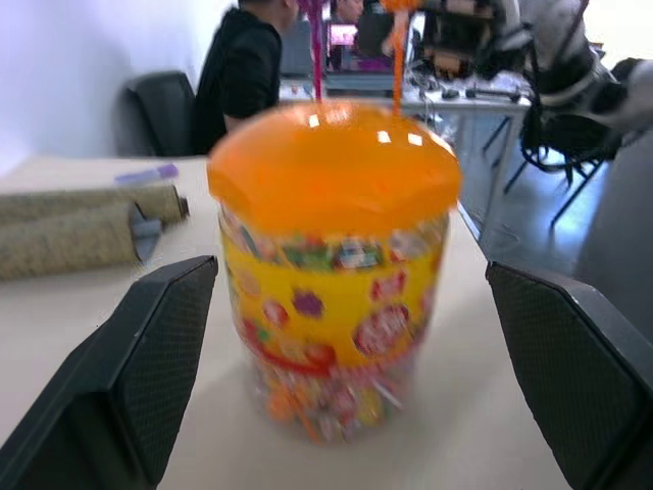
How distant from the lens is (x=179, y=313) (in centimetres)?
7.5

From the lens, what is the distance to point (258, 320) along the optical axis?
0.684 ft

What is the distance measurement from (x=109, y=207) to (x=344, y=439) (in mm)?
335

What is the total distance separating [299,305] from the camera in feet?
0.62

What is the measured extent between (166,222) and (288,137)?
35.2 cm

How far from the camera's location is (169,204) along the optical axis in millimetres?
477

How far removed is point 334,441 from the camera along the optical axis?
0.25m

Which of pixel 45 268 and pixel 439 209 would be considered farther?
pixel 45 268

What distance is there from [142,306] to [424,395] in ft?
0.85

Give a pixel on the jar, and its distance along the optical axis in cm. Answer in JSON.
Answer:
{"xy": [337, 265], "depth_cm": 17.8}

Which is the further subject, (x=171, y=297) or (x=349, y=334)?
(x=349, y=334)

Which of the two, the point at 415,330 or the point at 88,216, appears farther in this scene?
the point at 88,216

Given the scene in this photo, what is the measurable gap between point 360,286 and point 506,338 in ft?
0.31

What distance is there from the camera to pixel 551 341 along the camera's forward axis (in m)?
0.07

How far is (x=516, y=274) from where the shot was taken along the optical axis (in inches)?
3.42

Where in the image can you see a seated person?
(245, 70)

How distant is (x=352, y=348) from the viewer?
0.20 meters

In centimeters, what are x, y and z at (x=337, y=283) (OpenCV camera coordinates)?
(0.5, 1.7, 18.1)

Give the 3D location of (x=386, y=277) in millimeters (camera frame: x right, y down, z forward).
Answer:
(28, 15, 186)
